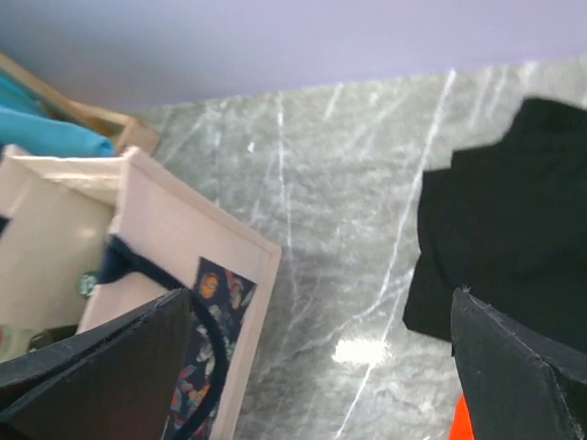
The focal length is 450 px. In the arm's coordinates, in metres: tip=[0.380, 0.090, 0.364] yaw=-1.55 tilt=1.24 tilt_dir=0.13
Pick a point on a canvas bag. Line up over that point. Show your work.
Canvas bag: pixel (148, 241)
Where the gripper would land: (440, 373)
Offset right in the image ~ -0.185 m
Offset up in the image ~ 0.084 m
Image right, in the arm's axes = (cos(yaw), sin(yaw)) = (cos(-1.55), sin(-1.55)) = (0.021, -1.000)
Image up, in the arm's axes = (-sin(yaw), cos(yaw)) = (1.000, 0.021)
Move = offset right * image right + offset up * image up = -0.185 * (0.021, -1.000) + 0.084 * (1.000, 0.021) = (0.080, 0.187) m
Target = tip + move = (0.380, 0.090) + (0.080, 0.187) = (0.460, 0.277) m
Distance to move = sqrt(0.080**2 + 0.187**2) = 0.203 m
Lined up already (within 0.02 m)? 0.203 >= 0.02, so no
